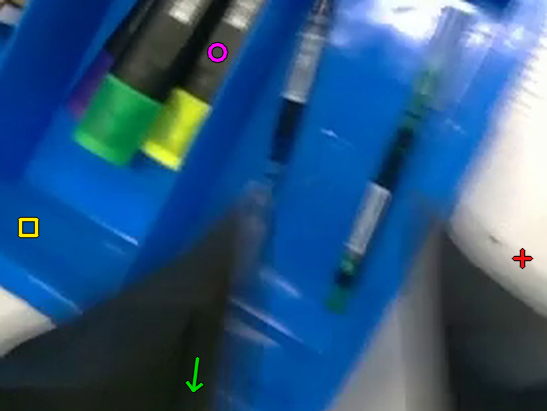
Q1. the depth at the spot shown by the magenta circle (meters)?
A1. 0.332 m

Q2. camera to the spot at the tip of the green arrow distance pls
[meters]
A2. 0.089 m

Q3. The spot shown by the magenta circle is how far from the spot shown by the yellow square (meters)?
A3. 0.105 m

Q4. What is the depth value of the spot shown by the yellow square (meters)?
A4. 0.326 m

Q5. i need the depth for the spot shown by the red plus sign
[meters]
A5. 0.330 m

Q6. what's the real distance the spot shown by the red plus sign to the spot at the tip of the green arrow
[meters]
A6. 0.268 m

